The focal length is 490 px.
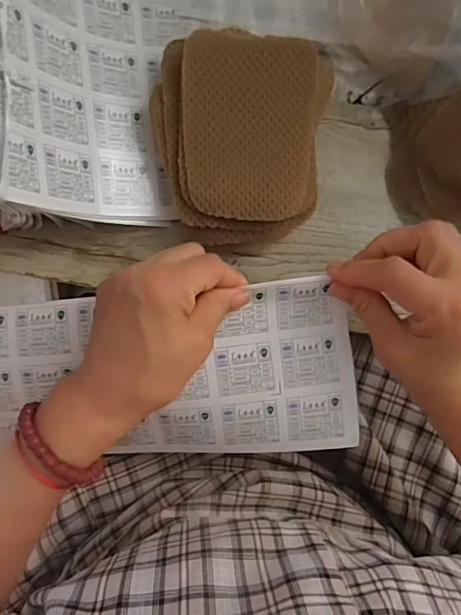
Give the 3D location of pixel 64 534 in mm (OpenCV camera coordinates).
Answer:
(-132, 181, 372)

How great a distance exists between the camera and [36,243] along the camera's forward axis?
1.265 ft

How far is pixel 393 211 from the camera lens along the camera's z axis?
0.407 m

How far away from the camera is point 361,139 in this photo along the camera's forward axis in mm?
409

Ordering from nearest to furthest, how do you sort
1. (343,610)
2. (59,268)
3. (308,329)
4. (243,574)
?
1. (343,610)
2. (243,574)
3. (308,329)
4. (59,268)

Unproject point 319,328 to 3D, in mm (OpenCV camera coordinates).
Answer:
(61, 16, 339)

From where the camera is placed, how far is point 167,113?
1.199 feet

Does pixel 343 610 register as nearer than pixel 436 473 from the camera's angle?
Yes

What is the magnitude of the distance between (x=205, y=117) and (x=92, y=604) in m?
0.311

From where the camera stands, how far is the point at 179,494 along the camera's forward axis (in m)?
0.359

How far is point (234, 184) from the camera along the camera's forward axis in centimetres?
36.0

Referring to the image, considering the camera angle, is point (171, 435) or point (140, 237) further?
point (140, 237)

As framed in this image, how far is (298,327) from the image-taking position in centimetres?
33.7

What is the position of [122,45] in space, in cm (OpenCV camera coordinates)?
(-8.1, -19.3, 38.4)

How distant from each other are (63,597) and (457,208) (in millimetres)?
359

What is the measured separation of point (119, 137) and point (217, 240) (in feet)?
0.347

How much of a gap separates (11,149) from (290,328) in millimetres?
207

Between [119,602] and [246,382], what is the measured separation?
0.156m

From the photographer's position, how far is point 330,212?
403mm

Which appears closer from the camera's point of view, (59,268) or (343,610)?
(343,610)

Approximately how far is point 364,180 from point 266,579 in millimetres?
305

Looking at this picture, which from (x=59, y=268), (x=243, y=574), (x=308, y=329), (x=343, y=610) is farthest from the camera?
(x=59, y=268)

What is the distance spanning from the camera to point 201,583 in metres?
0.226
